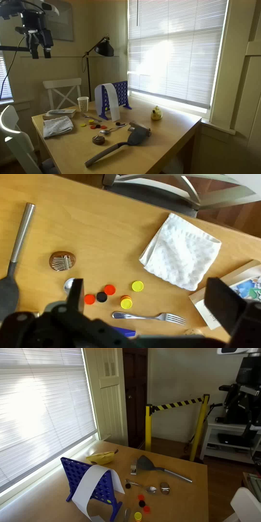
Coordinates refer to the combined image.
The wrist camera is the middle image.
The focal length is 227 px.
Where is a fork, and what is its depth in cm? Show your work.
Pixel: (162, 317)
Edge pixels: (112, 312), (185, 320)
Size in pixels = sqrt((185 - 112)**2 + (320 - 312)**2) = 73 px
Real size ~ 21.3 cm
Distance = focal length * real size / size in pixels = 227 * 21.3 / 73 = 66.2 cm
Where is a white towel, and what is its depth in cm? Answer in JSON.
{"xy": [182, 252], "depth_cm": 56.4}
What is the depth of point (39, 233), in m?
0.587
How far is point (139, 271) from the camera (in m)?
0.616
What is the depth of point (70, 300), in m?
0.127
